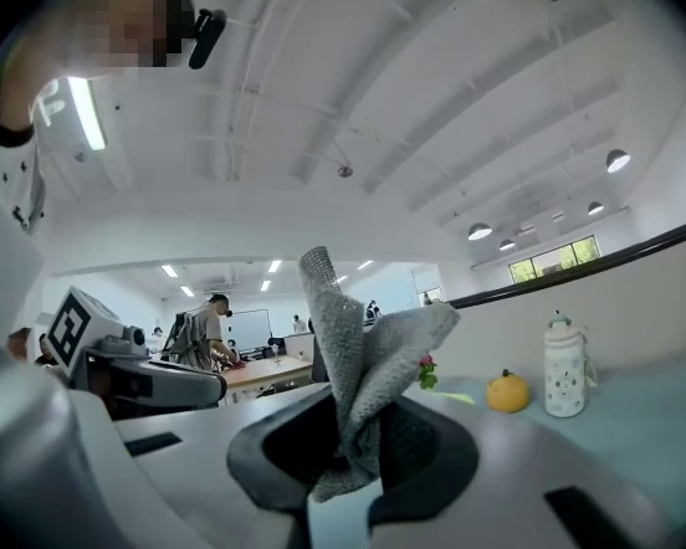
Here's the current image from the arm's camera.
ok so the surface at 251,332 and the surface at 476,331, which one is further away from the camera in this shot the surface at 251,332
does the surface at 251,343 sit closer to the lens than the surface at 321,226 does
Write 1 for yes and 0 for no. 0
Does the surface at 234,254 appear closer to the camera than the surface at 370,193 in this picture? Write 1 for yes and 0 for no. 1
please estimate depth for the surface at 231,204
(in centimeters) roughly 249 cm
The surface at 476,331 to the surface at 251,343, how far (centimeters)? roughly 434 cm
